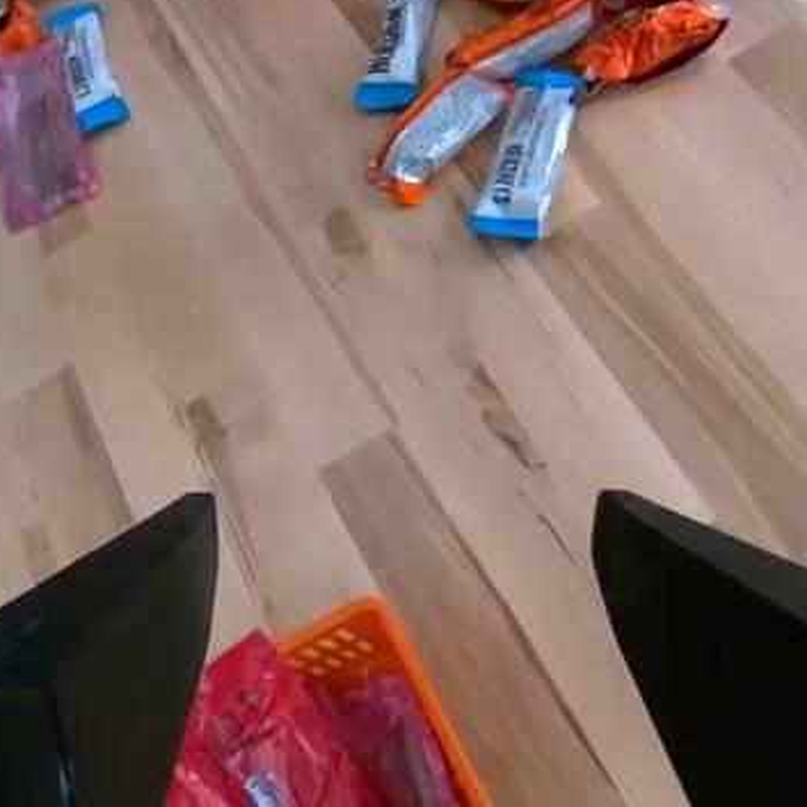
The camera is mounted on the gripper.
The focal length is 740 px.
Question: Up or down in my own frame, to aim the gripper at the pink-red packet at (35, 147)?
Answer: It's up.

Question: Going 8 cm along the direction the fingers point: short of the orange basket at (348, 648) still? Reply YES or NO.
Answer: YES.

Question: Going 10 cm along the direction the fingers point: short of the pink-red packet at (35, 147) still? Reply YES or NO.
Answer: YES.

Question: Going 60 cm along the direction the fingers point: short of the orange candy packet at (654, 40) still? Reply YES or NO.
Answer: NO.

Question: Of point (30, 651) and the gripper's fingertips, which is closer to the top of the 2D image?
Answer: The gripper's fingertips are nearer the top of the 2D image than point (30, 651).

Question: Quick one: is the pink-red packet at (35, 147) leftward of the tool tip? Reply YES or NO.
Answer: YES.

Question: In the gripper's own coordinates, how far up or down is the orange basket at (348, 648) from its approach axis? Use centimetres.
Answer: Go 12.5 cm down.

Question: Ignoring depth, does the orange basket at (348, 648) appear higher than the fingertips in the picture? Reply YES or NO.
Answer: NO.

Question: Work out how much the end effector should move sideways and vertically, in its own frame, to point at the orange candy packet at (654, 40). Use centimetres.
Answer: Move 13.2 cm right and 9.0 cm up.

